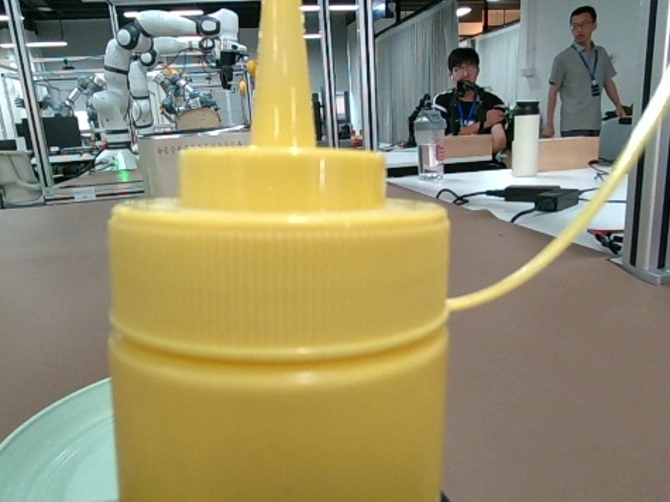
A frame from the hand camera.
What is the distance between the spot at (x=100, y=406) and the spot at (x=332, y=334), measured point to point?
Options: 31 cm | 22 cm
31 cm
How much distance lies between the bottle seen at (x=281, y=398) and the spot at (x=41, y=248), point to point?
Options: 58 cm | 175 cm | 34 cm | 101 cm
101 cm
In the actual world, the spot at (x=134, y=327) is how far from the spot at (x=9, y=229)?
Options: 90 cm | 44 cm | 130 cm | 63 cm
130 cm
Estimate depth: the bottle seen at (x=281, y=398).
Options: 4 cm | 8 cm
8 cm
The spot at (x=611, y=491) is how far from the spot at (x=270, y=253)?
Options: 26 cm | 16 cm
26 cm
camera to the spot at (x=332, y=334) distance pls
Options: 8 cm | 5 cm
8 cm
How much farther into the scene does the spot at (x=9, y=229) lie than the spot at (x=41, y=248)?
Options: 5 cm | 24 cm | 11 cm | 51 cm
24 cm
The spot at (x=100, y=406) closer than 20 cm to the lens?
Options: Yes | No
No
